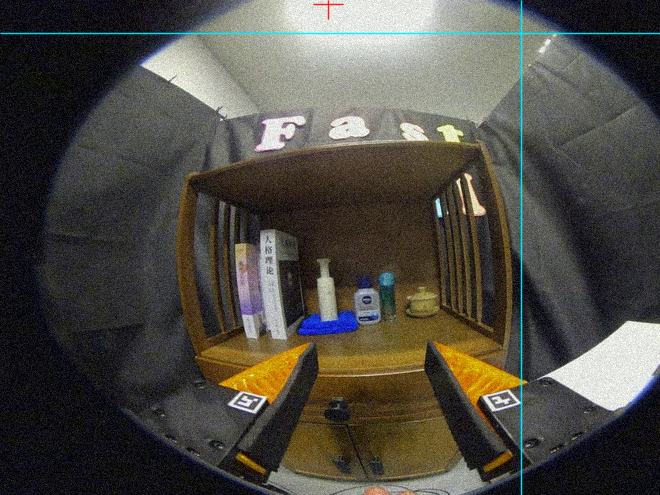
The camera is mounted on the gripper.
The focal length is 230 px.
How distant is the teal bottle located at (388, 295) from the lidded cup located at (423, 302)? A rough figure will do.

~87 millimeters

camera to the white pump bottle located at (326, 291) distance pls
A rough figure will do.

~539 millimeters

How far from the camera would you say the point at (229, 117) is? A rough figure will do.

~1410 millimeters

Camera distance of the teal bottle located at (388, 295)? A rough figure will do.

~522 millimeters

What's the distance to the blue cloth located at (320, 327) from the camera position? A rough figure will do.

~471 millimeters

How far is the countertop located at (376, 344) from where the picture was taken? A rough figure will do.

~377 millimeters

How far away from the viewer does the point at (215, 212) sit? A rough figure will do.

~466 millimeters

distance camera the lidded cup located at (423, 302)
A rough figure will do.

~495 millimeters

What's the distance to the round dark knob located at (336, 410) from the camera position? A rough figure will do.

~241 millimeters

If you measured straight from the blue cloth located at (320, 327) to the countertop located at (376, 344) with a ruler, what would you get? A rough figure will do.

~143 millimeters

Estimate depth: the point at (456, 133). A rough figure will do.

~1253 millimeters

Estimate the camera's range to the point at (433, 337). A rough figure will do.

~359 millimeters

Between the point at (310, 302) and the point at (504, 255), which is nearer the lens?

The point at (504, 255)

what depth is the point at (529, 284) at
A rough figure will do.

~705 millimeters

